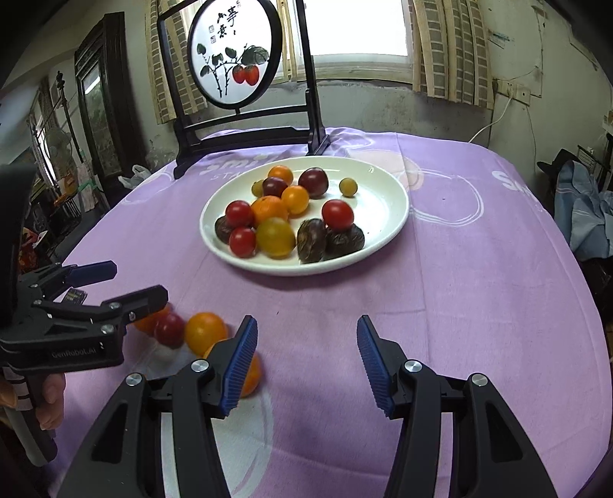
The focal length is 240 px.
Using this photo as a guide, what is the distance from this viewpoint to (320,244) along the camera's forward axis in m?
0.200

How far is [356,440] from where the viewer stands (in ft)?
0.395

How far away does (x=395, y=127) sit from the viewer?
876 millimetres

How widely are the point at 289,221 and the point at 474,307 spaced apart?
224mm

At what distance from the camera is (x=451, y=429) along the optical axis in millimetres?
109

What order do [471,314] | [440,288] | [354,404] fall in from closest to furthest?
[354,404] → [471,314] → [440,288]

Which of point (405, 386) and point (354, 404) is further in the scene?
point (354, 404)

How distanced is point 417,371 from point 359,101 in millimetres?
1074

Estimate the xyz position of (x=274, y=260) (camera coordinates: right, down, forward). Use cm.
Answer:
(-3.3, -0.1, 23.4)

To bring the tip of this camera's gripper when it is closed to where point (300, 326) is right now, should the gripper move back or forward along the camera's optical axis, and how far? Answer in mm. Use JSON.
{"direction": "forward", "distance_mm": 61}

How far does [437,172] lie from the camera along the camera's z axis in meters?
0.332

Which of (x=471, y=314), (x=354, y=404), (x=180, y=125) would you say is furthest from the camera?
(x=180, y=125)

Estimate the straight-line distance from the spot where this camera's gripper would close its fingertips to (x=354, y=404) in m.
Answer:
0.071

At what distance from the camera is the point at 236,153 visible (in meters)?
0.503

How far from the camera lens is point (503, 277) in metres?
0.184

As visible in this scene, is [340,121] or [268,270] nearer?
[268,270]

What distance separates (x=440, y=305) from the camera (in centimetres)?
18.3

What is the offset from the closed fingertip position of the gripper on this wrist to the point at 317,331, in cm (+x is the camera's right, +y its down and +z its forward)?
(0.6, 2.0, 5.6)

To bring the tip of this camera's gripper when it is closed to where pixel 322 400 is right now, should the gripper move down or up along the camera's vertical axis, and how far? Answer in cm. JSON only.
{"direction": "down", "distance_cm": 6.1}

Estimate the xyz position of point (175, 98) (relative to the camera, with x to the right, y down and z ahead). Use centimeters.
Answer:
(-32.0, -39.5, 40.4)

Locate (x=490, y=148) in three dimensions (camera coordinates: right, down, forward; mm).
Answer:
(812, -498, 723)

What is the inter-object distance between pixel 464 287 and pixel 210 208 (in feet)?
1.010

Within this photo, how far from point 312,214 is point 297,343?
0.165 meters

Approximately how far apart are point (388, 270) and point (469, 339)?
10.3 centimetres

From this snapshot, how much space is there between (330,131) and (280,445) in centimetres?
59.6

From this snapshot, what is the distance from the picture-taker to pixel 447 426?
11.2 cm

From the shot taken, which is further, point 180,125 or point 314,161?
point 180,125
